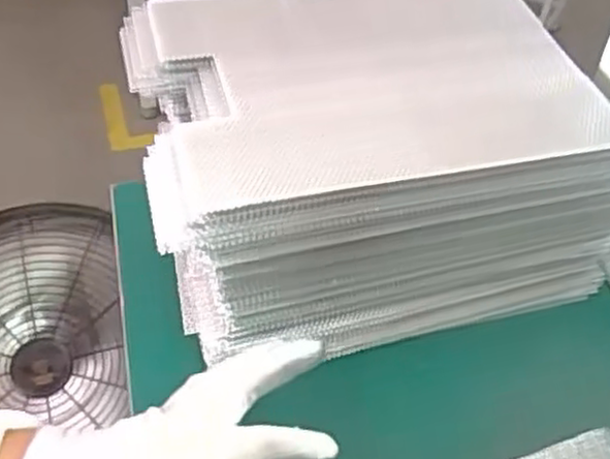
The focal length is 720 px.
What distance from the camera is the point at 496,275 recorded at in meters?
0.58

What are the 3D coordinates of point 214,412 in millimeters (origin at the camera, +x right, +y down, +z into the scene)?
(-50, 102, 427)

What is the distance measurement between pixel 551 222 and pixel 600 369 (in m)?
0.15

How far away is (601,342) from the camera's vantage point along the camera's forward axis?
0.62 metres

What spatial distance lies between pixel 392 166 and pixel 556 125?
5.51 inches

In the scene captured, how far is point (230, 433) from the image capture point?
0.42 metres

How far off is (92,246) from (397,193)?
71.4 cm

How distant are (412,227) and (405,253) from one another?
30 millimetres

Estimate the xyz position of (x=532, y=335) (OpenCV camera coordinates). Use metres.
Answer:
(0.204, 0.094, 0.643)

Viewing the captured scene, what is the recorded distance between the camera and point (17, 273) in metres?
1.08

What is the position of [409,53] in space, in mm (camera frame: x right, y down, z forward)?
(82, -138, 553)

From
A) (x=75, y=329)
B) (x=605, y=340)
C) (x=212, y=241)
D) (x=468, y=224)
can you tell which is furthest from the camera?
(x=75, y=329)

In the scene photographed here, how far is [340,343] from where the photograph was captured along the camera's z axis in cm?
58.2

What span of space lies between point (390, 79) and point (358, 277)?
0.15 metres

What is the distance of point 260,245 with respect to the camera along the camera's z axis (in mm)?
481

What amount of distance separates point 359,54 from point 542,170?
6.69 inches

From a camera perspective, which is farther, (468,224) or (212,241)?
(468,224)

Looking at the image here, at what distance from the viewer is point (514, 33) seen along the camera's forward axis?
1.894 ft

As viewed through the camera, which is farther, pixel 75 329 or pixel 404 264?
pixel 75 329

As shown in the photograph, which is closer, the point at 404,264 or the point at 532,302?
the point at 404,264

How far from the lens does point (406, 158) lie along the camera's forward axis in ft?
1.61

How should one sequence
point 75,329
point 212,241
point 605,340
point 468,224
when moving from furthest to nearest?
point 75,329, point 605,340, point 468,224, point 212,241

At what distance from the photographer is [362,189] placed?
474 mm
